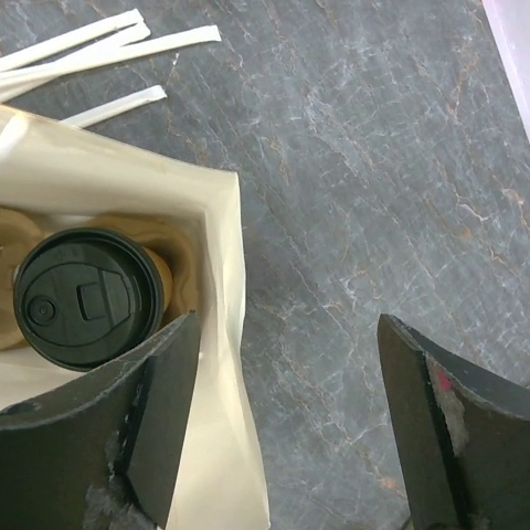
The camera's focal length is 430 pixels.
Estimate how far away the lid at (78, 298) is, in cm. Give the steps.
Actual size ≈ 8.1 cm
Edge pixels: (21, 327), (153, 261)
Apparent size = sqrt((153 - 21)^2 + (327 - 261)^2) = 148 px
Distance = focal length * actual size / apparent size = 430 * 8.1 / 148 = 23.5 cm
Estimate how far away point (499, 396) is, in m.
0.08
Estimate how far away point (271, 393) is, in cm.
41.1
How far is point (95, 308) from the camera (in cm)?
24.8
